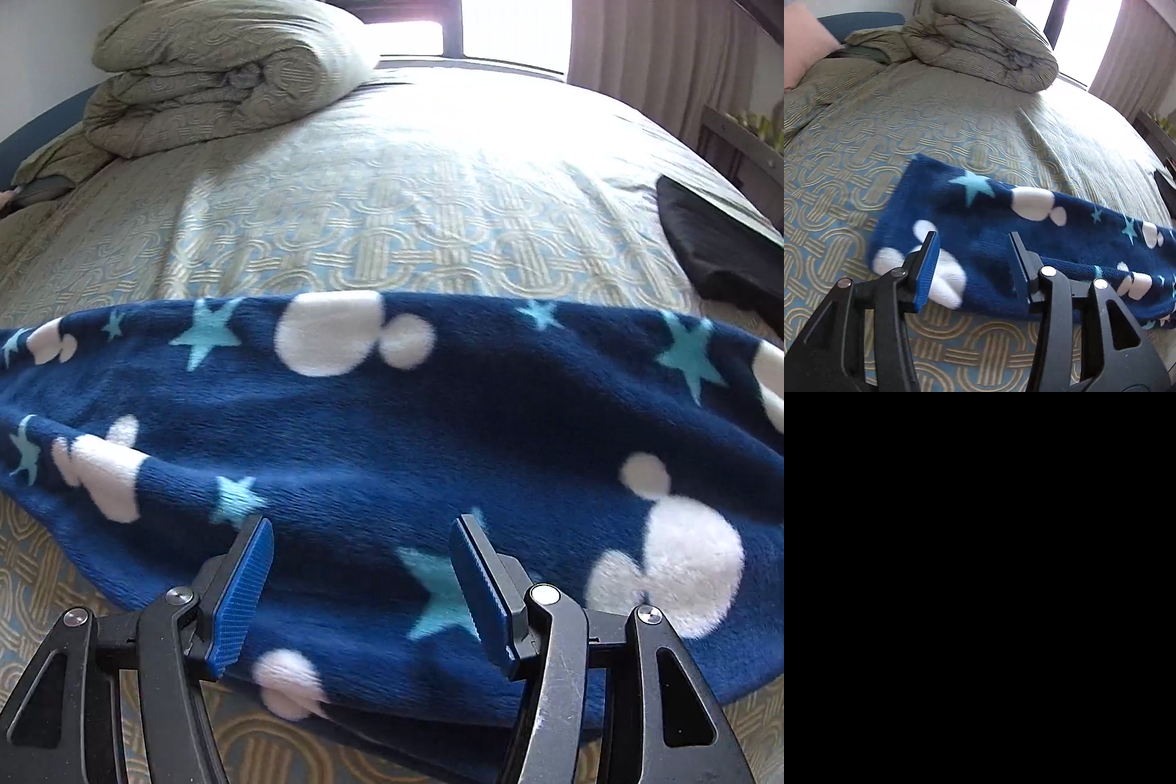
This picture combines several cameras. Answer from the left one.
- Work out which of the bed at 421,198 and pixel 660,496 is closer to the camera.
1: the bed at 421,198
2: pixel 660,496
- 2: pixel 660,496
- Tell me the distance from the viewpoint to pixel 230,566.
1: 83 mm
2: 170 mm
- 1: 83 mm
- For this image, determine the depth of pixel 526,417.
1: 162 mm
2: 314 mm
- 1: 162 mm
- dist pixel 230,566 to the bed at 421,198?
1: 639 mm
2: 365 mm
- 2: 365 mm
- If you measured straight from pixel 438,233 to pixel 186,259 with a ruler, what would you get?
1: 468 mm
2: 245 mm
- 2: 245 mm
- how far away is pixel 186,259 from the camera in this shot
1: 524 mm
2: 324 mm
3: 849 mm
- 2: 324 mm
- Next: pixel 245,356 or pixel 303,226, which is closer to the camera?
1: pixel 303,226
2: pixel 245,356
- 2: pixel 245,356
